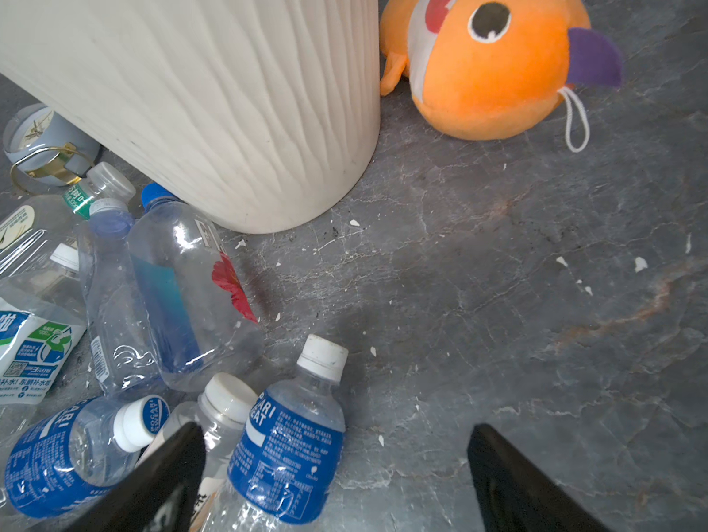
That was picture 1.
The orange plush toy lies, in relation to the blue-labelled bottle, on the right side of it in the image.
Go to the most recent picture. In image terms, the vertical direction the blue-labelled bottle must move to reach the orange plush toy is up.
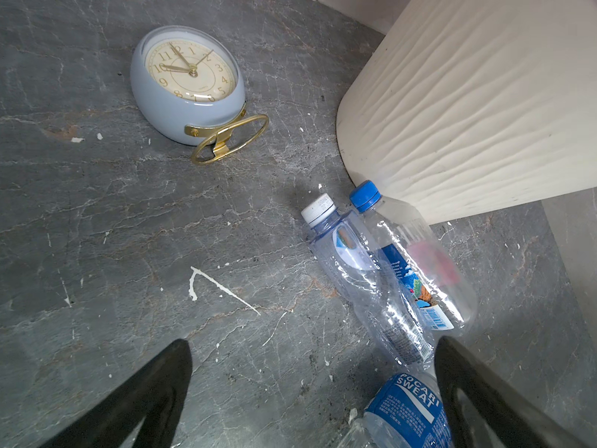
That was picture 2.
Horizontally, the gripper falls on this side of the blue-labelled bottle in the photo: left
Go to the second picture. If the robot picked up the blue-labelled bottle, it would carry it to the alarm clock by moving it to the left in the frame.
